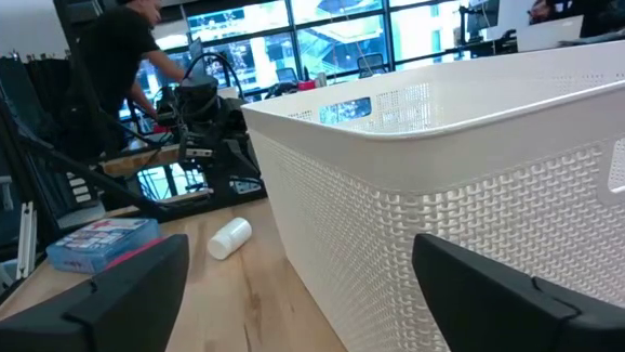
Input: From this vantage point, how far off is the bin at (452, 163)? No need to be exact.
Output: 135 mm
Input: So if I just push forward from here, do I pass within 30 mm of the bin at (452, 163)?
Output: No
